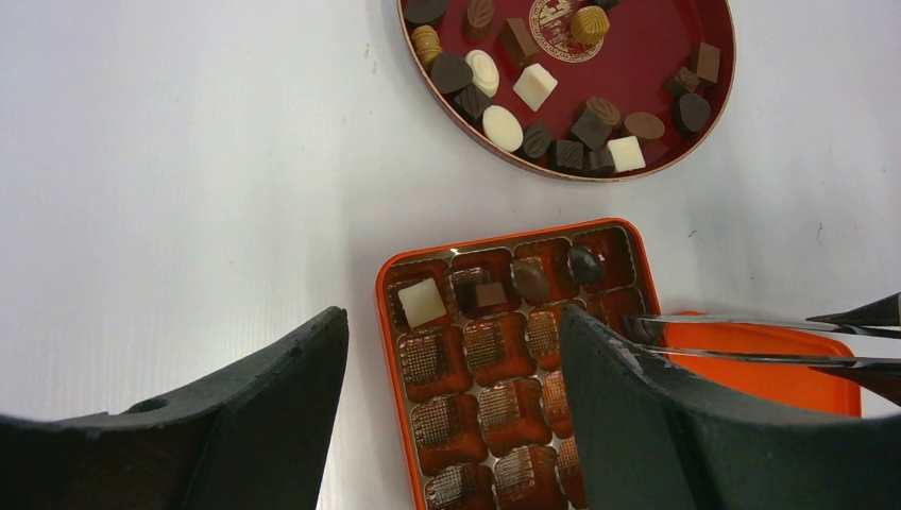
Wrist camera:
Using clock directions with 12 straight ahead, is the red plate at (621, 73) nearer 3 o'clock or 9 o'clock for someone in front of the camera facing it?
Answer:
9 o'clock
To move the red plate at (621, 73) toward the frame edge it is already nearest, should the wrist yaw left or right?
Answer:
left
